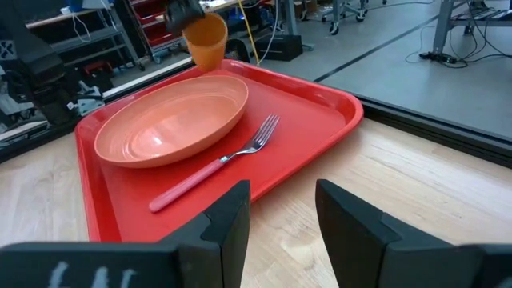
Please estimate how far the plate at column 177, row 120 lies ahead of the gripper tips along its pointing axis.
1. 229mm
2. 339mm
2. 339mm
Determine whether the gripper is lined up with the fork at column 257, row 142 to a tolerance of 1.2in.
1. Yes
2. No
2. No
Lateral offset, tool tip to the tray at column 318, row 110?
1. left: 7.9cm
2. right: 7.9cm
2. right: 7.9cm
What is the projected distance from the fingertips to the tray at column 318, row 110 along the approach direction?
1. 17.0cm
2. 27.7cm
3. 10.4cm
2. 27.7cm
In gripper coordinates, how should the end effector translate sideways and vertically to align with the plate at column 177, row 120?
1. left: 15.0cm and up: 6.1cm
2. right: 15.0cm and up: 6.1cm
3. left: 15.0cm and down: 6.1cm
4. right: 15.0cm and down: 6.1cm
3. left: 15.0cm and down: 6.1cm
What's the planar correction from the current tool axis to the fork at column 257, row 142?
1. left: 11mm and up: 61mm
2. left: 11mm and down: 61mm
2. left: 11mm and down: 61mm
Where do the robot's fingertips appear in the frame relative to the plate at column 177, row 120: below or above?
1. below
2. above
1. below
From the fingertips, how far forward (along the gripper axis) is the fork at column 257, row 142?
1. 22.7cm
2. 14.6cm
1. 22.7cm
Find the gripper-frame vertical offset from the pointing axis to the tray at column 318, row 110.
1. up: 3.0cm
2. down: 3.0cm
2. down: 3.0cm
